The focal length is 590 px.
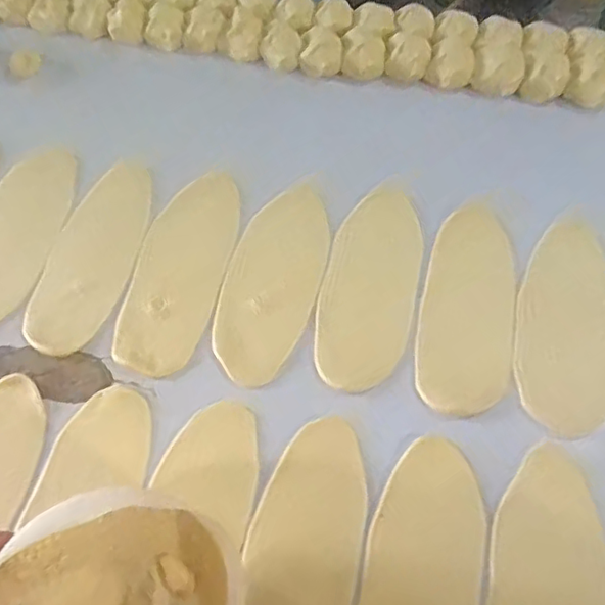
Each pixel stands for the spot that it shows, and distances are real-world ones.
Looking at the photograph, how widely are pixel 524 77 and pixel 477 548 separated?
0.519 meters

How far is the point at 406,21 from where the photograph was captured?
714 millimetres

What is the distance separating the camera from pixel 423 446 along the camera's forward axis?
19.75 inches

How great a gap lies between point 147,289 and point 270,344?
0.134 meters

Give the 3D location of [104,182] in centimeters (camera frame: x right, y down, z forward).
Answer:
(-21.7, -13.2, 64.7)

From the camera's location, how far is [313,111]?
0.713 metres

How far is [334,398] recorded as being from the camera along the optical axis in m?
0.522

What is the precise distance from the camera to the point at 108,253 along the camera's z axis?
1.963 feet

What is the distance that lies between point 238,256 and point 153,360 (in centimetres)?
13.4

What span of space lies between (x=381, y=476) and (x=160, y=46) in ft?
1.889

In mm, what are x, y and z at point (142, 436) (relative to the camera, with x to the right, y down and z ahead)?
(-139, 117, 514)

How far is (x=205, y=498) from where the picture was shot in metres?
0.487

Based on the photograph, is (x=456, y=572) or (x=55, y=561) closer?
(x=55, y=561)

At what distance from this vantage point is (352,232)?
1.973ft

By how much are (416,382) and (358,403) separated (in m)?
0.056

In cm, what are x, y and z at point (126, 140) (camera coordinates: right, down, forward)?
(-21.8, -20.0, 72.8)

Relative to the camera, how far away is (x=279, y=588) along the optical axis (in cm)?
45.8

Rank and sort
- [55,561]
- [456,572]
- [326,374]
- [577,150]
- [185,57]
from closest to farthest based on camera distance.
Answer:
[55,561] < [456,572] < [326,374] < [577,150] < [185,57]

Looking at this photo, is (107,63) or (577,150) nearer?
(577,150)

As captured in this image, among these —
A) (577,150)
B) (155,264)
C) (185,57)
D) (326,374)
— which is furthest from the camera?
(185,57)

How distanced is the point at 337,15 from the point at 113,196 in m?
0.357

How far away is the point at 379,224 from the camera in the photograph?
0.606 metres
